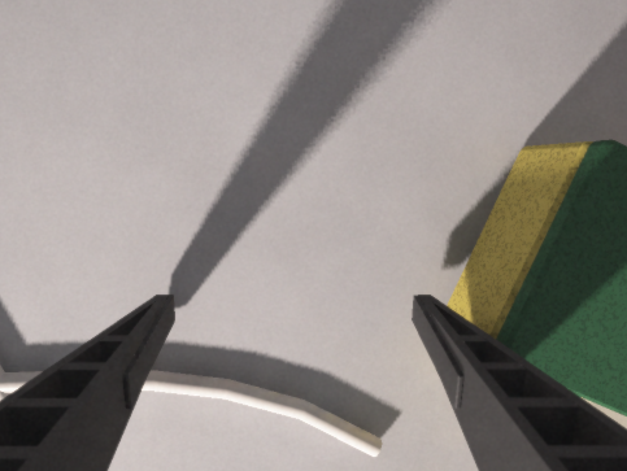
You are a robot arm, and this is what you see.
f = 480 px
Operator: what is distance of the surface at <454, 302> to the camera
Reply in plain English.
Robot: Somewhere near 14.6 centimeters.
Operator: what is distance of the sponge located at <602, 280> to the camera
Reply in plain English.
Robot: Somewhere near 11.6 centimeters.
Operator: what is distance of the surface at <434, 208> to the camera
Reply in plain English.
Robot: Somewhere near 14.7 centimeters.
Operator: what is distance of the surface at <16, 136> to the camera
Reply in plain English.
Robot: Somewhere near 13.0 centimeters.
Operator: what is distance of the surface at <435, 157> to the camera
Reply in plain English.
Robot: Somewhere near 14.5 centimeters.
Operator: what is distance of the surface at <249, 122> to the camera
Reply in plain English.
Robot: Somewhere near 13.7 centimeters.
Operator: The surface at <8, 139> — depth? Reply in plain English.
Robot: About 12.9 centimeters from the camera.
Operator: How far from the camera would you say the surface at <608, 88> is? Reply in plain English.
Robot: 14.8 centimeters, roughly.
